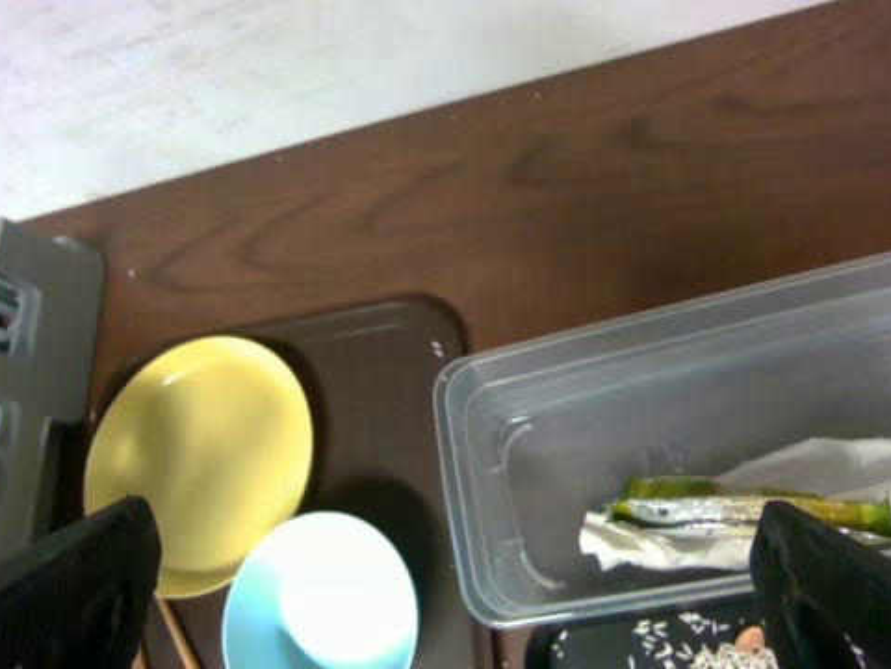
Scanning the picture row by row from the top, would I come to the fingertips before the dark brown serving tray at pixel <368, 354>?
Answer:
no
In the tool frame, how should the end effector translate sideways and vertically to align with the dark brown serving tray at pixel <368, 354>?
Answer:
left: 0.061 m, then down: 0.130 m
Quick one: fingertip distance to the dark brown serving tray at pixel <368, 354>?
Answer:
0.361 m
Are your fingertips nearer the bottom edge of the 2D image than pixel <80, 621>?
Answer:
no
